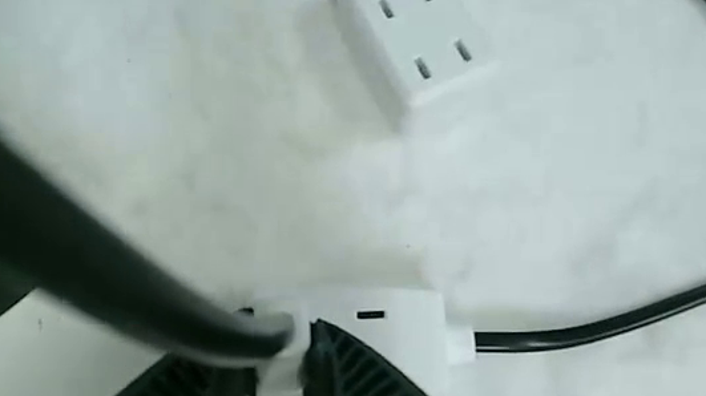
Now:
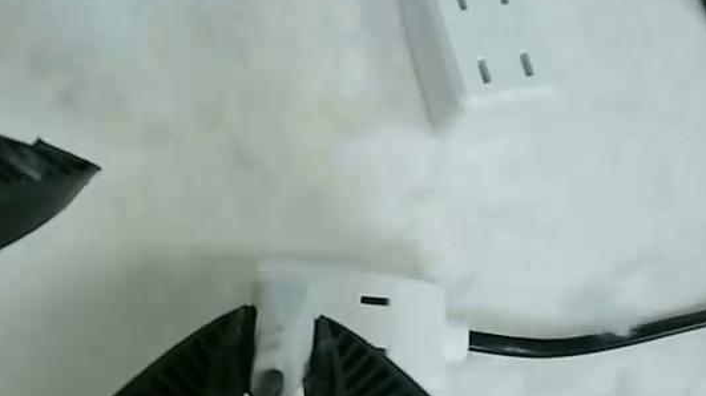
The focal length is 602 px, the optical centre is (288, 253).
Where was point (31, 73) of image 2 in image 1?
hidden
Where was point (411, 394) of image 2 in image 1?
on the gripper
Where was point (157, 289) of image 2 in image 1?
out of view
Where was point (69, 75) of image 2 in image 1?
hidden
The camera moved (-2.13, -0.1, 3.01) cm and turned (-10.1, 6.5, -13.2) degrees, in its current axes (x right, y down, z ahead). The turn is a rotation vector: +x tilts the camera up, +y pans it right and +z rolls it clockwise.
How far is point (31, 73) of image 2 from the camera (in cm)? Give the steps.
Match in image 1: hidden, so can't triangulate
Depth ≈ 13.8 cm
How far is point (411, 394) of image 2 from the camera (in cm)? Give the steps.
Match in image 1: it moves with the camera, so can't triangulate
Depth ≈ 10.5 cm
